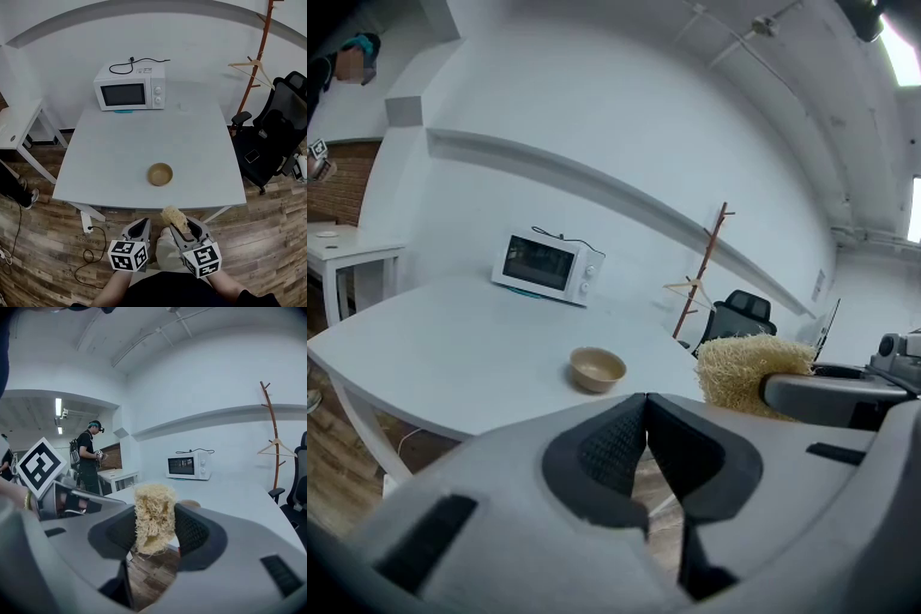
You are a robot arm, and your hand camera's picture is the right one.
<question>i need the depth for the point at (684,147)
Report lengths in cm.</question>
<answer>96.0 cm, roughly.</answer>
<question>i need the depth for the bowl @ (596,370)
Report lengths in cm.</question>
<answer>39.3 cm, roughly.</answer>
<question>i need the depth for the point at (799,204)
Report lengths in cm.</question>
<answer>133.5 cm, roughly.</answer>
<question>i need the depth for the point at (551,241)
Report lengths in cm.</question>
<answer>69.7 cm, roughly.</answer>
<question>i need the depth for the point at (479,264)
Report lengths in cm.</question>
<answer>92.5 cm, roughly.</answer>
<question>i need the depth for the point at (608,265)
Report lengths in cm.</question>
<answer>126.9 cm, roughly.</answer>
